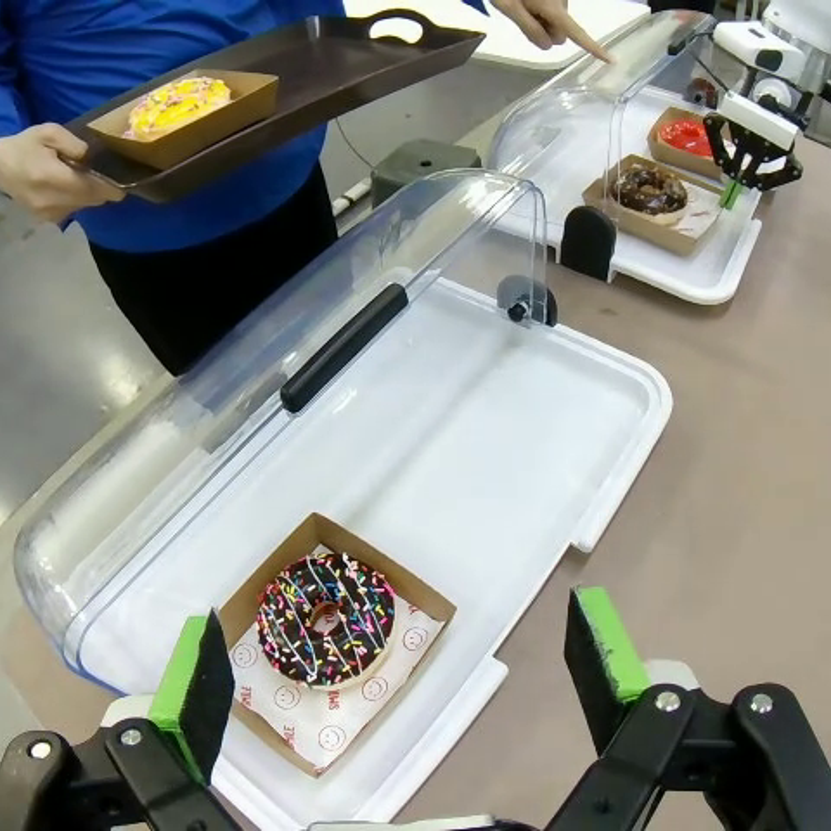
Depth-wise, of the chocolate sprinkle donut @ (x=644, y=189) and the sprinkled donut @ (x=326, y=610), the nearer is the sprinkled donut.
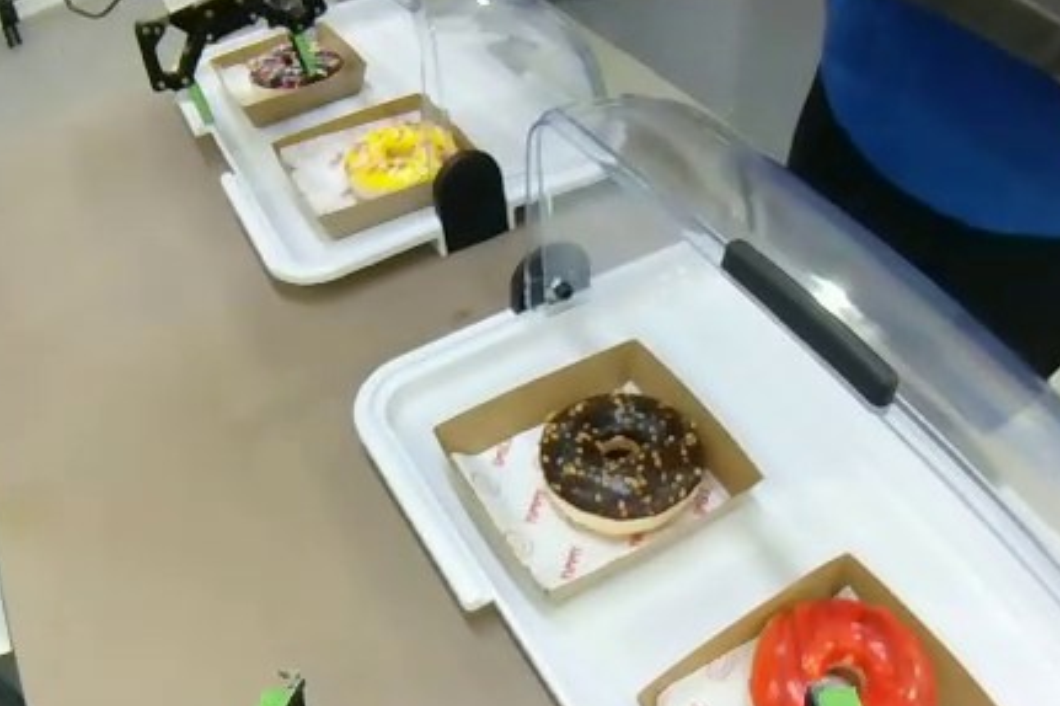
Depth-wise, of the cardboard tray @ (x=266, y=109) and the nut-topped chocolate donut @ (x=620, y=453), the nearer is the nut-topped chocolate donut.
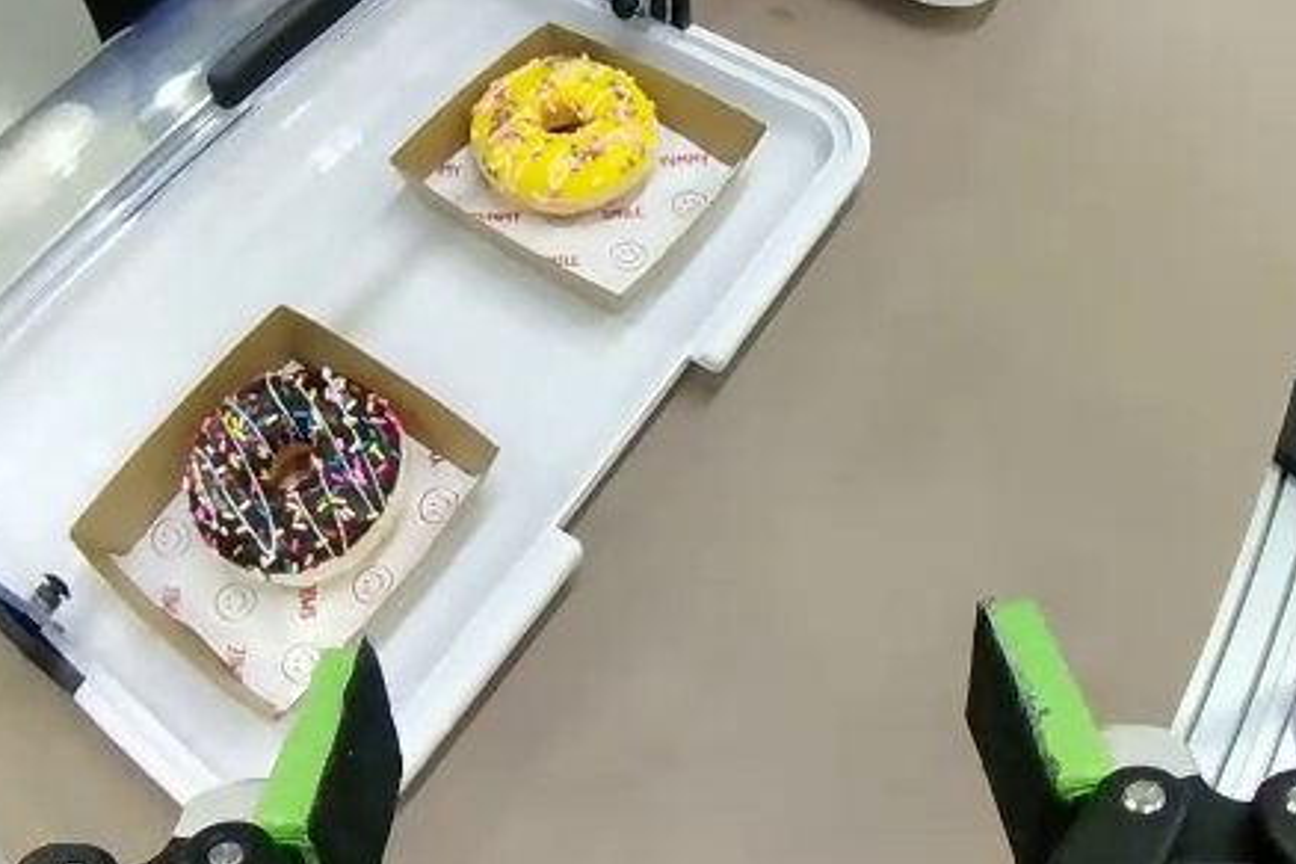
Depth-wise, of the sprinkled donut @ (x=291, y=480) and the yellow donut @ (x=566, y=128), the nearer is the sprinkled donut.
